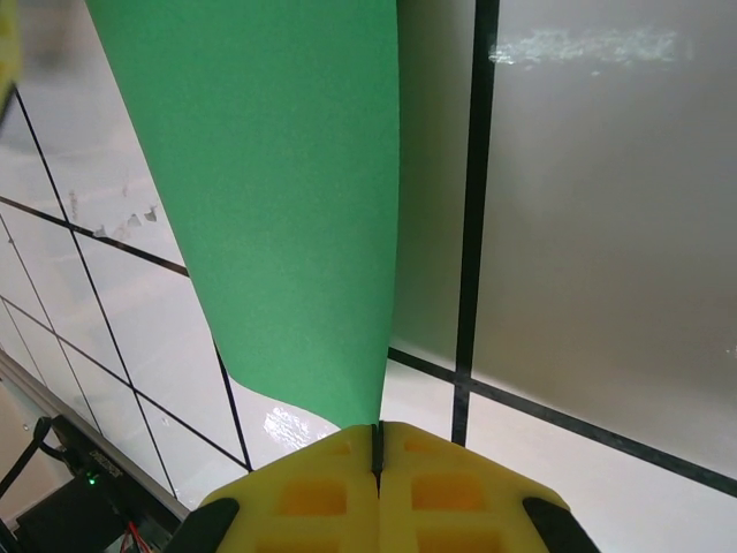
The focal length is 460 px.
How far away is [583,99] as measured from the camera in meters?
0.068

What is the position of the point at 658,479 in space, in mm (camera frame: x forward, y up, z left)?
(87, -38, -56)

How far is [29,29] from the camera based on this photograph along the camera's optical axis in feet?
0.511

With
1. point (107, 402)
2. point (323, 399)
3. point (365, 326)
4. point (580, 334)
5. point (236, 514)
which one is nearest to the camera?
point (236, 514)

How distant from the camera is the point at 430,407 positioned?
0.117 meters

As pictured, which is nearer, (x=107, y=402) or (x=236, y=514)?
(x=236, y=514)

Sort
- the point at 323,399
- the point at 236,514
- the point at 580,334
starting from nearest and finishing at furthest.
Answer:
1. the point at 236,514
2. the point at 580,334
3. the point at 323,399

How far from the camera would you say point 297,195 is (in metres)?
0.103

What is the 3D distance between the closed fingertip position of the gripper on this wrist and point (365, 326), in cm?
2.8

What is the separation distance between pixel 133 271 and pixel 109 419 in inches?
7.63

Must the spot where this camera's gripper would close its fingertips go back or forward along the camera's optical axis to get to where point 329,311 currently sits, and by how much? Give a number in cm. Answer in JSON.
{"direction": "forward", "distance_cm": 2.0}

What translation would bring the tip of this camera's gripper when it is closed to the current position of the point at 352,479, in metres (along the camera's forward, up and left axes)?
(-0.024, 0.004, 0.004)

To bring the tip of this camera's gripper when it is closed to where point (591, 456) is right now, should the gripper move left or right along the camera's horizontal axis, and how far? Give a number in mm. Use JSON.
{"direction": "right", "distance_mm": 45}

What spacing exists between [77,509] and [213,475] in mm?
198

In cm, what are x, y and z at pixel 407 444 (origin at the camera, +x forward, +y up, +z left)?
(8.0, -2.9, -0.7)

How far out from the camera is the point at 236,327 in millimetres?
144

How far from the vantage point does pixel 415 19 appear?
7.7cm

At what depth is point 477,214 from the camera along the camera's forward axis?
8.6 cm

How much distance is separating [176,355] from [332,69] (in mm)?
158

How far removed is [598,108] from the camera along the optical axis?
2.65 inches

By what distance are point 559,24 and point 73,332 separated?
31.5 cm

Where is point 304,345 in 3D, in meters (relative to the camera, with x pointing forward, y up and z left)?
(0.126, -0.018, 0.018)

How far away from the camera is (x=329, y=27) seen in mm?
80

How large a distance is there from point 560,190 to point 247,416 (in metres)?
0.154

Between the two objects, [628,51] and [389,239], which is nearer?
[628,51]
